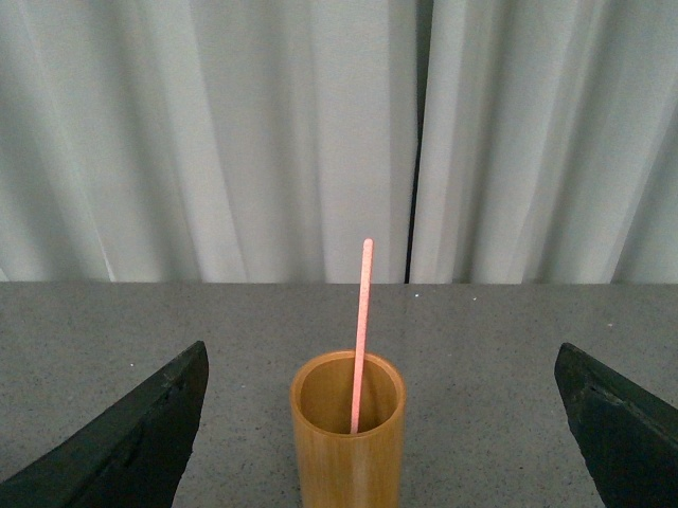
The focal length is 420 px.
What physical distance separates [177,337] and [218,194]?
0.649 feet

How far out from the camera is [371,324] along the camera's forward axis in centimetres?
56.3

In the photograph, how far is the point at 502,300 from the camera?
61.1 cm

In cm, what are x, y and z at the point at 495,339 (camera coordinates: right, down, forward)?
(19.8, 10.2, 53.5)

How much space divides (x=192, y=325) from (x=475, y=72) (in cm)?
48.2

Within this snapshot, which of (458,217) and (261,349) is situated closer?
(261,349)

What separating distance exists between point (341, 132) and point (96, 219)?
14.92 inches

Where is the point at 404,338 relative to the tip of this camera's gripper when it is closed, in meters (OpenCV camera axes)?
(0.074, 0.078, 0.438)

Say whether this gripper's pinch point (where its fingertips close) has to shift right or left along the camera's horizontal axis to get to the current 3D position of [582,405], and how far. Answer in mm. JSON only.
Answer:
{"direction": "right", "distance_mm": 44}

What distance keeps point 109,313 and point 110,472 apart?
606 mm

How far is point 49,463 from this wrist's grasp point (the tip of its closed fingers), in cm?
6.4

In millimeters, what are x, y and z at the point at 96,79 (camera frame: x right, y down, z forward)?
(-296, -219, 509)

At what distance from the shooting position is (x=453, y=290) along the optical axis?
633 millimetres

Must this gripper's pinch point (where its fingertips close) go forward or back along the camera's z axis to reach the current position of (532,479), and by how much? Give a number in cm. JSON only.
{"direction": "forward", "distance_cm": 26.8}

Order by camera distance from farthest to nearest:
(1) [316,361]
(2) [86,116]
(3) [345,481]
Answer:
1. (2) [86,116]
2. (1) [316,361]
3. (3) [345,481]

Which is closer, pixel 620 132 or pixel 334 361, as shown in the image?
pixel 334 361

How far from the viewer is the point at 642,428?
2.92 inches

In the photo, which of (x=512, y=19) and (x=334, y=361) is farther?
(x=512, y=19)

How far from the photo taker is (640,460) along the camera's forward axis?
7.5 cm

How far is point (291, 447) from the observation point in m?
0.40

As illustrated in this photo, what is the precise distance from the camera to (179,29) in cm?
46.4

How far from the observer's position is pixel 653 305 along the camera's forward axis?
0.59 meters

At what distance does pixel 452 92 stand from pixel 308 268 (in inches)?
13.34

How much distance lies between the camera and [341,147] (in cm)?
54.9

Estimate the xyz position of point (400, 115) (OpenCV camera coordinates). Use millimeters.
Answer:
(77, -180, 527)

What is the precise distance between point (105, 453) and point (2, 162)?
2.315 ft

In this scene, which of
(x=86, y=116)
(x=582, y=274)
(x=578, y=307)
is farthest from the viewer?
(x=582, y=274)
